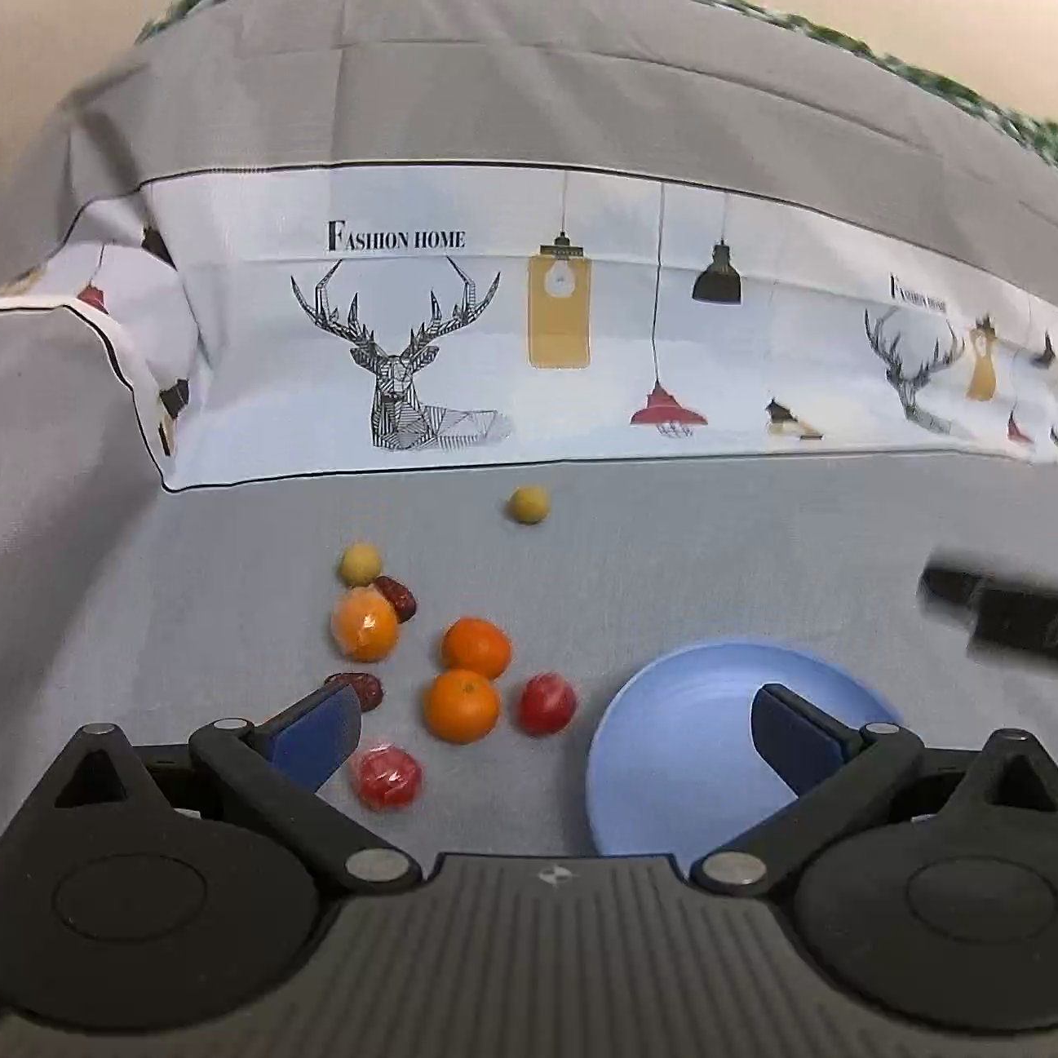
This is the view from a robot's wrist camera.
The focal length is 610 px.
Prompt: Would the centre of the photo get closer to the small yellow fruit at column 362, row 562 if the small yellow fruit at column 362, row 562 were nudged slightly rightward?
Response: Yes.

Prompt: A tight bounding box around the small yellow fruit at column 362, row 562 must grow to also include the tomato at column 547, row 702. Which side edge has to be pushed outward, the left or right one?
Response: Right.

